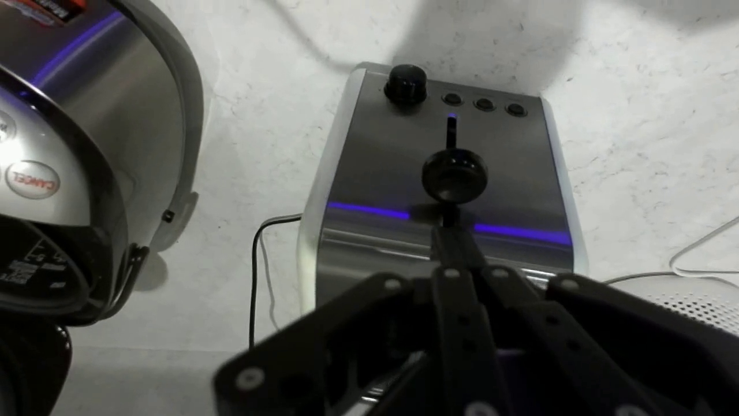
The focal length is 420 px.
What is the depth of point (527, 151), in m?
0.265
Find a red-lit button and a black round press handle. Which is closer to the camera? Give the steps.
Red-lit button: at (32, 178), depth ≈ 22.9 cm
Black round press handle: at (455, 169), depth ≈ 20.2 cm
Depths: 20.2 < 22.9
Answer: black round press handle
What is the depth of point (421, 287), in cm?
12.9
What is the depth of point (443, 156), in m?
0.204
